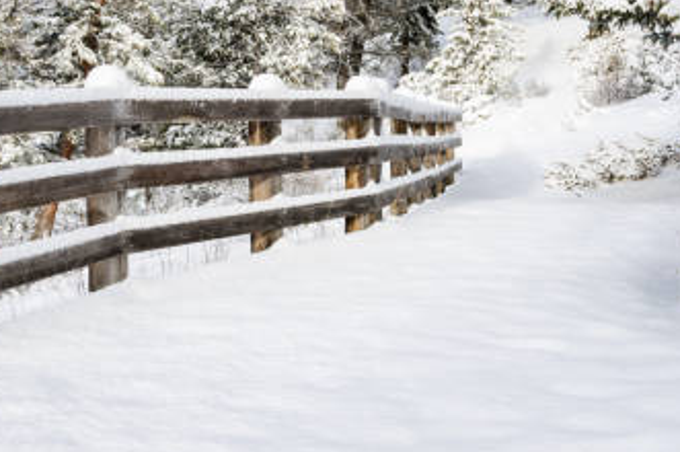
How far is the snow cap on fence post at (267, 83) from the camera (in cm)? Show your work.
Edges: (247, 86), (287, 85)
Physical size ≈ 33.6 cm
Size in the image = √((287 − 247)² + (86 − 85)²) = 40 px
Focal length ≈ 810 px
Depth = focal length × physical size / size in the image = 810 × 33.6 / 40 = 680.4 cm
